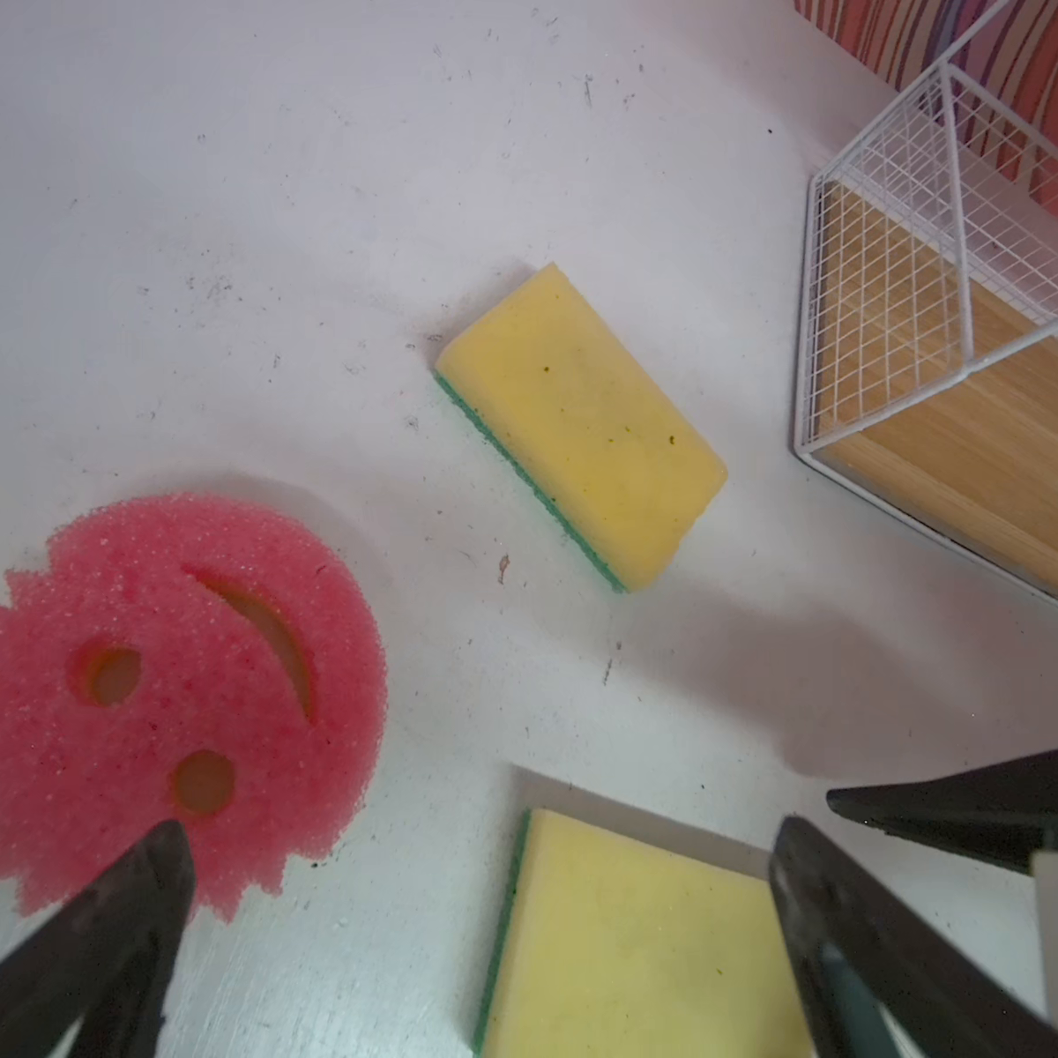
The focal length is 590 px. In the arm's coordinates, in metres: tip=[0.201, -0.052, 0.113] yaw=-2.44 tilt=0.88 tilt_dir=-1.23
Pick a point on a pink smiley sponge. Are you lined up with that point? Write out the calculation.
Pink smiley sponge: at (151, 697)
Where the gripper would land, going straight down: (349, 798)
Error right in the picture ≈ -0.056 m
Error up in the picture ≈ 0.025 m
Picture right, in the arm's axes = (cos(yaw), sin(yaw)) = (cos(-2.44), sin(-2.44)) = (-0.764, -0.645)
Picture up, in the arm's axes = (-sin(yaw), cos(yaw)) = (0.645, -0.764)
Move = error right · picture right + error up · picture up = -0.056 · (-0.764, -0.645) + 0.025 · (0.645, -0.764) = (0.059, 0.017) m
Goal = tip + move = (0.201, -0.052) + (0.059, 0.017) = (0.260, -0.035) m
Length of the move = √(0.059² + 0.017²) = 0.061 m
Lined up (within 0.02 m)? 0.061 ≥ 0.02, so no
